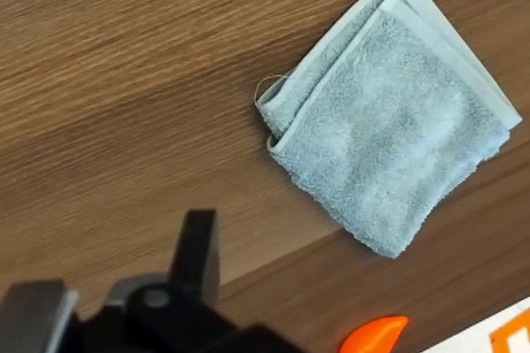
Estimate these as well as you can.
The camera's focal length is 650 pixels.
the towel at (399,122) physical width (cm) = 18
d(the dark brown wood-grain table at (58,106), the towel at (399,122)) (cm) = 27
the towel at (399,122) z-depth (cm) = 53
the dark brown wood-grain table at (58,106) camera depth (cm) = 47
